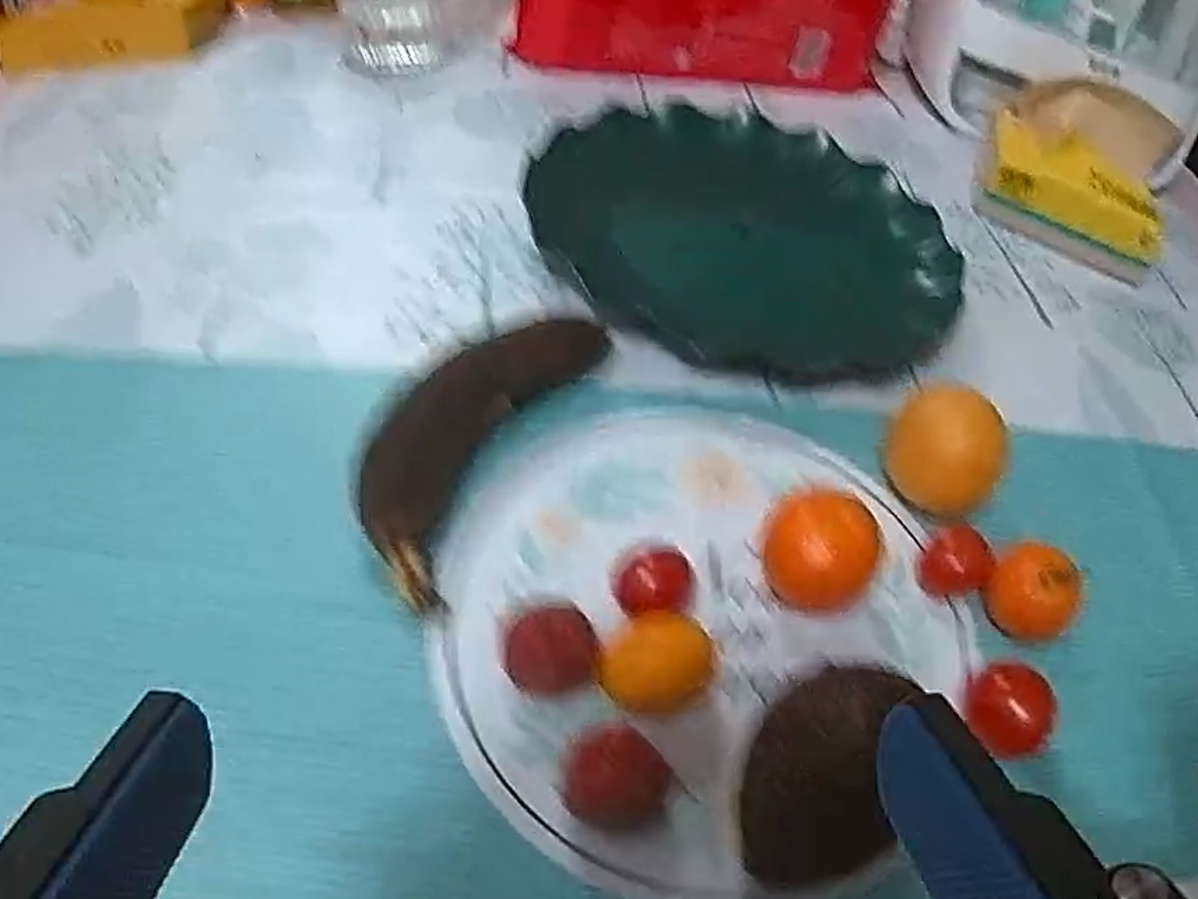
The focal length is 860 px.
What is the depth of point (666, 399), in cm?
36.5
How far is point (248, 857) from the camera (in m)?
0.228
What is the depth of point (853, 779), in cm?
21.0
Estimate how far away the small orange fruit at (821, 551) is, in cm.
29.9
